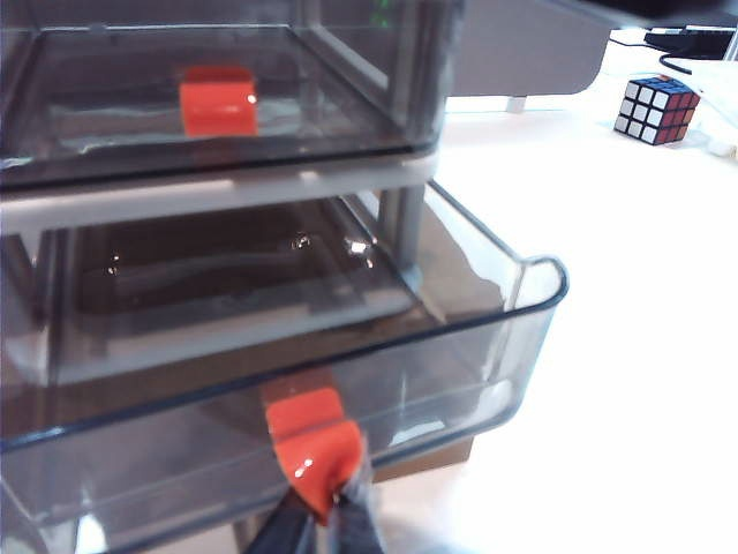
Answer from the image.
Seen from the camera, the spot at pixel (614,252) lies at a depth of 0.414 m.
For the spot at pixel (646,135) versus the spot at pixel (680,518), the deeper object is the spot at pixel (646,135).
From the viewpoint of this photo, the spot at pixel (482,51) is 0.610 m away.
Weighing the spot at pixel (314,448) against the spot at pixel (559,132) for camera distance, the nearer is the spot at pixel (314,448).
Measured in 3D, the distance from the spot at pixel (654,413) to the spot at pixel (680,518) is 0.062 m.
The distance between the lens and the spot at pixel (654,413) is 0.276 m.
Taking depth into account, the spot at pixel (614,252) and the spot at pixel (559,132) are 0.288 m apart.
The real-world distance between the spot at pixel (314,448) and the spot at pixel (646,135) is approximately 0.676 m.
